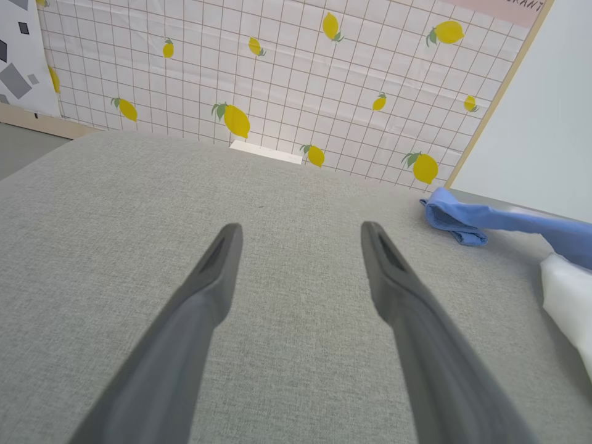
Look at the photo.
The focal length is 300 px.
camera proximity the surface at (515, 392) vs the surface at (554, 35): the surface at (515, 392)
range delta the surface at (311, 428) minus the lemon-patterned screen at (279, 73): -62 cm
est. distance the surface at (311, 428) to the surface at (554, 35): 118 cm
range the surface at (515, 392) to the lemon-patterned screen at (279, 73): 80 cm
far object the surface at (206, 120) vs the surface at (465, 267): the surface at (206, 120)
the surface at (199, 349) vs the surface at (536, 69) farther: the surface at (536, 69)
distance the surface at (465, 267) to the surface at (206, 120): 81 cm
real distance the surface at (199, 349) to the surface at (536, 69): 121 cm
